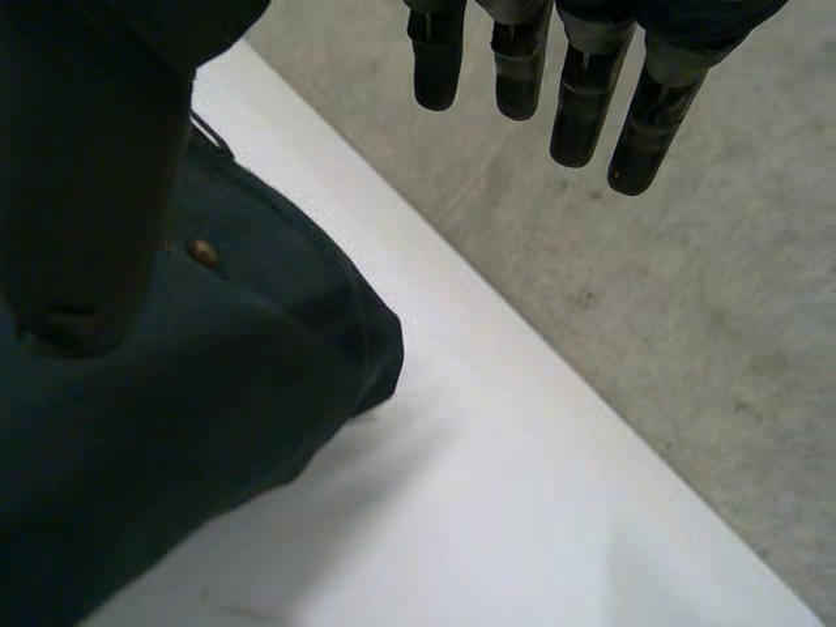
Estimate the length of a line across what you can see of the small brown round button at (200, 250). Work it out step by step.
True span ≈ 1.5 cm
Endpoints: (189, 242), (218, 264)
Span in the image = √((218 - 189)² + (264 - 242)²) = 36 px
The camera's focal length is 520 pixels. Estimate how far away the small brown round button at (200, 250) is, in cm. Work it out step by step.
Depth = focal length · true span / span in the image = 520 · 1.5 / 36 = 21.7 cm
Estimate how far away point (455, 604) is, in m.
0.250
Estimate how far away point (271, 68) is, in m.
0.778
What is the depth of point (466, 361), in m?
0.460
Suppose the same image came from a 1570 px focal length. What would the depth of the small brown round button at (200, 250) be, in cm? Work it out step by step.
Depth = focal length · true span / span in the image = 1570 · 1.5 / 36 = 65.4 cm
